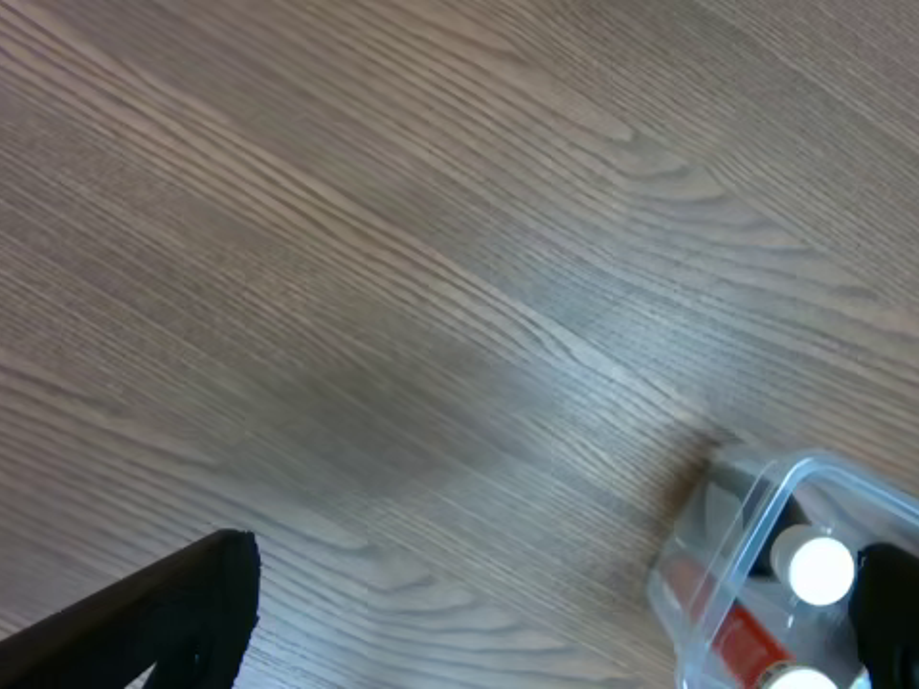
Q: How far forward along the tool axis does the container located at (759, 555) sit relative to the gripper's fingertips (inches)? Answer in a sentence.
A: The approach depth from the fingertips to the container located at (759, 555) is about 5.6 inches.
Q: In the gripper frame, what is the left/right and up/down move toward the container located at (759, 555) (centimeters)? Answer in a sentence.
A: In the gripper's own frame, pointing the fingers straight at the container located at (759, 555) calls for a shift of 9.4 centimeters to the right and 13.9 centimeters down.
